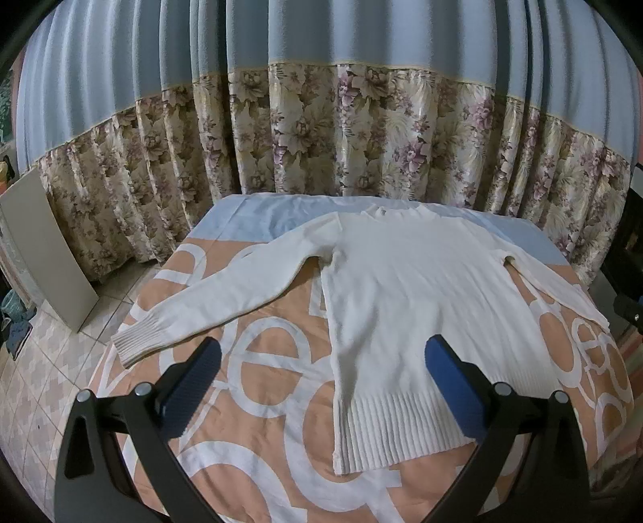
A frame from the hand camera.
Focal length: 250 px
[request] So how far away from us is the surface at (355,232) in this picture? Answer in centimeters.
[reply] Depth: 51.3 cm.
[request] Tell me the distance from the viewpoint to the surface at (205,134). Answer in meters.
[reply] Depth: 0.692 m.
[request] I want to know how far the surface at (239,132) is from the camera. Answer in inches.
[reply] Roughly 27.9 in from the viewpoint.
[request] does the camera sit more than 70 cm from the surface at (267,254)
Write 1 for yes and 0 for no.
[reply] 0
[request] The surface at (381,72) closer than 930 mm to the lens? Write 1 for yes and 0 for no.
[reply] 1
